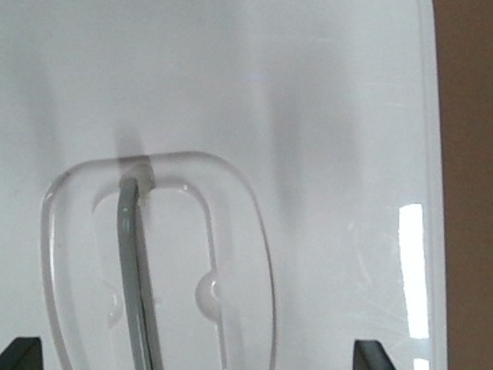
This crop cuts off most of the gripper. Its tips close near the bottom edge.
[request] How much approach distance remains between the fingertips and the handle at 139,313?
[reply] 5.1 cm
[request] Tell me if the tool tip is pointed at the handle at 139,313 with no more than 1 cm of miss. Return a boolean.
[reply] false
